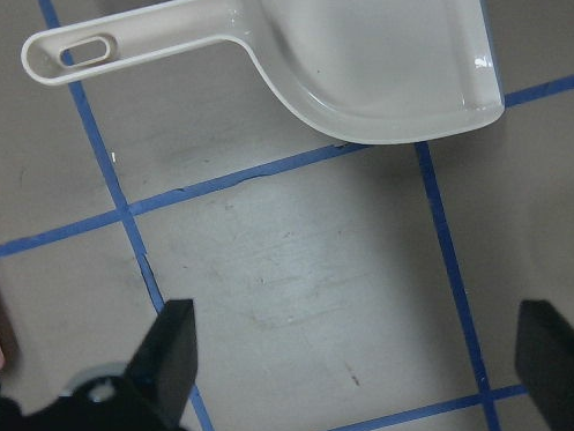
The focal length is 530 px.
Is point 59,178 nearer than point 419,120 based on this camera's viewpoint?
No

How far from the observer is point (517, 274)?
1.351 ft

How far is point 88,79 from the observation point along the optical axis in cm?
42.3

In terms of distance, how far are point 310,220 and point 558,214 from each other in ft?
0.627

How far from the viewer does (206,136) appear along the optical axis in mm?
421

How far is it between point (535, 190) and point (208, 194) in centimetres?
25.4

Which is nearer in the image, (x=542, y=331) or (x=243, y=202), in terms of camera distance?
(x=542, y=331)

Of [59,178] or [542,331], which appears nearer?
[542,331]

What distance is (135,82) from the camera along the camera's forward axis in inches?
16.52

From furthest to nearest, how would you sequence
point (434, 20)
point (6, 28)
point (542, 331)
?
point (6, 28) → point (434, 20) → point (542, 331)

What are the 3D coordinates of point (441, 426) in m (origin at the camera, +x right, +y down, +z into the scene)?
(0.127, 0.173, 0.440)

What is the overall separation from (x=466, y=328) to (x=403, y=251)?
81 mm

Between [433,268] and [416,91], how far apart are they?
139 millimetres

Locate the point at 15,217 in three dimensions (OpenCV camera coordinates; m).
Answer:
(-0.222, 0.002, 0.448)

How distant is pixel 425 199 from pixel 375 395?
167mm

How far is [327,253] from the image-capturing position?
1.395ft

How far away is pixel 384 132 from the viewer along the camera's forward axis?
0.372m

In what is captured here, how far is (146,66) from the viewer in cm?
41.7

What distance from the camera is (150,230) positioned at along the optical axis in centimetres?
43.9

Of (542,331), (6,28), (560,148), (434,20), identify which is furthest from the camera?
(6,28)

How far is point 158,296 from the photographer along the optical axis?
1.467 ft

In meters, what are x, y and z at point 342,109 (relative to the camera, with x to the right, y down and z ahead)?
(0.041, -0.079, 0.391)

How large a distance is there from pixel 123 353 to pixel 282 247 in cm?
16.3
